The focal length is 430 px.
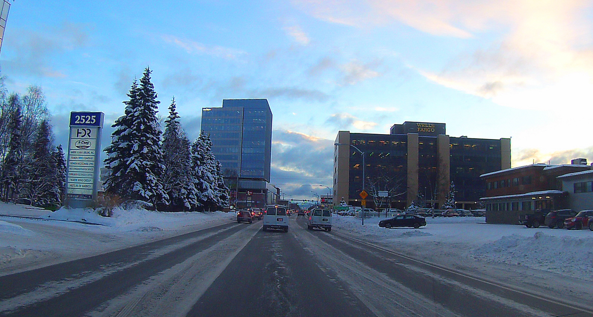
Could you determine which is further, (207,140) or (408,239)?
(207,140)

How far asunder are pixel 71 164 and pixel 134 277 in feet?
84.3

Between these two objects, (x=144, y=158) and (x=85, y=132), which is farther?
(x=144, y=158)

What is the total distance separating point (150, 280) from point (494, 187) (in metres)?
61.8

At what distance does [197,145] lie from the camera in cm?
6267

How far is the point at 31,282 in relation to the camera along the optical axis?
9.30 metres

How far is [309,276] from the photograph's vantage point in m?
11.0

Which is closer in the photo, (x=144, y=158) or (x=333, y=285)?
(x=333, y=285)

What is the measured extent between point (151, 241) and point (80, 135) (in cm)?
1549

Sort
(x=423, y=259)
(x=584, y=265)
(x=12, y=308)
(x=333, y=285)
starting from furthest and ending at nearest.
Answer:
(x=423, y=259)
(x=584, y=265)
(x=333, y=285)
(x=12, y=308)

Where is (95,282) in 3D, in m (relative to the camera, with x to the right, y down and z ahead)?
(-4.35, 2.70, 9.51)

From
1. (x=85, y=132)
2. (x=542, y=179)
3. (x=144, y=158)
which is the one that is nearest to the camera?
(x=85, y=132)

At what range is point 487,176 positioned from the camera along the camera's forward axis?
64.1 m

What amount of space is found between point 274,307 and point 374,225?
38669 millimetres

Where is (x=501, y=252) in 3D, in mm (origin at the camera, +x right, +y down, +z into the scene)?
(7803, 3597, 15779)

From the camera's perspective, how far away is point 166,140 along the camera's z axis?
53183 mm

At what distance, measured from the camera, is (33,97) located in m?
51.6

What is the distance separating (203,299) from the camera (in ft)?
26.3

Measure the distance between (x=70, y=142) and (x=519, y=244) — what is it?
30.7m

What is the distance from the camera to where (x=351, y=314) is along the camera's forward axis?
6.92 metres

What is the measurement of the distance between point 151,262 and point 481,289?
9432mm

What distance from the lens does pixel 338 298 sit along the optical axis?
8.17 m

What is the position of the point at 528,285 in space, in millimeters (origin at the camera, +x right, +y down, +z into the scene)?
(5492, 3013, 9767)
